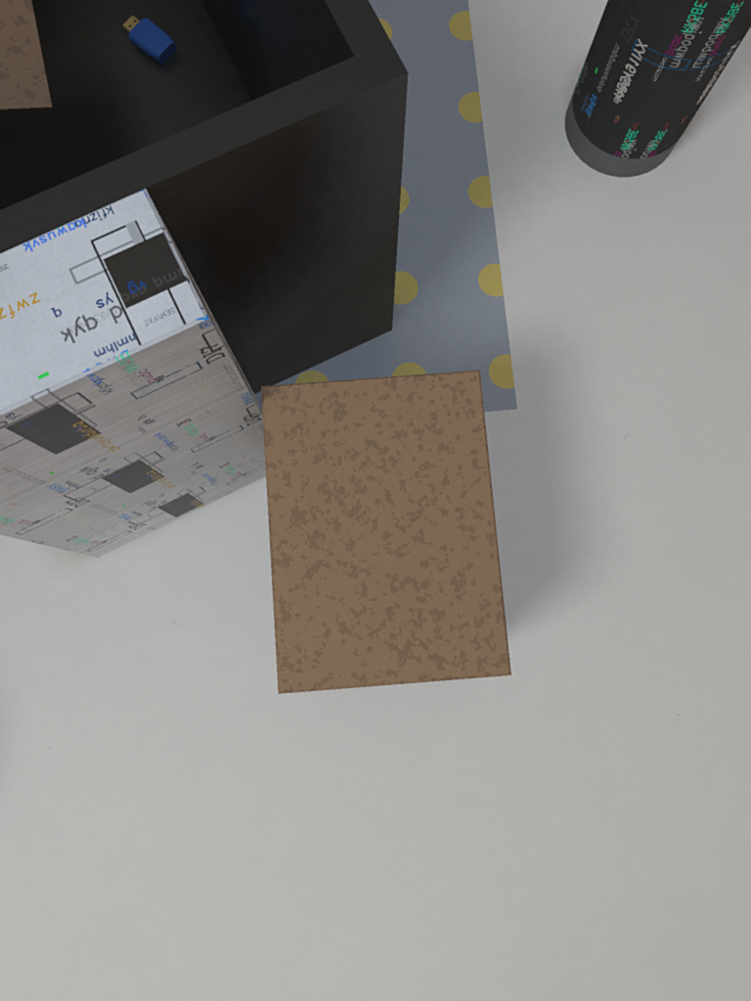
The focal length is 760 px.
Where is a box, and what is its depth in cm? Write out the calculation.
Location: (382, 533)
Edges: (371, 378), (394, 683)
Span in the image = √((394 − 371)² + (683 − 378)²) = 306 px
Real span ≈ 10.0 cm
Depth = focal length × real span / span in the image = 760 × 10.0 / 306 = 24.8 cm
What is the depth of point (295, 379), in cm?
35.4
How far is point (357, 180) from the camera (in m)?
0.225
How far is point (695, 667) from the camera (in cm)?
33.4
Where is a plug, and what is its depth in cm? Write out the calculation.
Location: (150, 39)
Edges: (127, 21), (170, 55)
Span in the image = √((170 − 127)² + (55 − 21)²) = 55 px
Real span ≈ 2.8 cm
Depth = focal length × real span / span in the image = 760 × 2.8 / 55 = 38.7 cm
